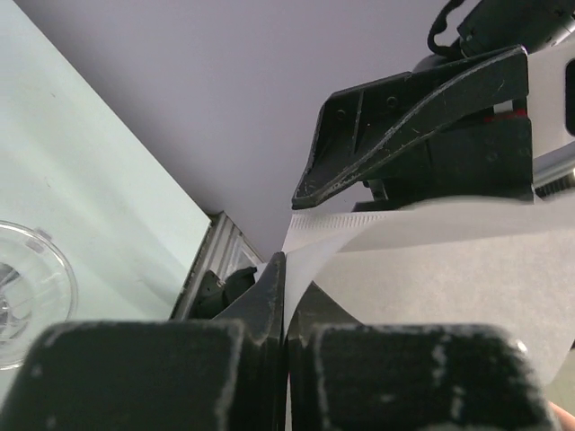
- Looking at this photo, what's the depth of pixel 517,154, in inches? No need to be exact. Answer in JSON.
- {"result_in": 7}
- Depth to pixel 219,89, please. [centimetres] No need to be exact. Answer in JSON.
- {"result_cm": 74}
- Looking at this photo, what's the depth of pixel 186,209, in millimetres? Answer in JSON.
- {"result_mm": 780}
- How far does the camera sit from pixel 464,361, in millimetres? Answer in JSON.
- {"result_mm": 32}
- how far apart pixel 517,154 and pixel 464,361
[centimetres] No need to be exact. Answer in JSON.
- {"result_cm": 20}
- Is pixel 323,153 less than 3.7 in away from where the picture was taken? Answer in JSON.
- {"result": false}
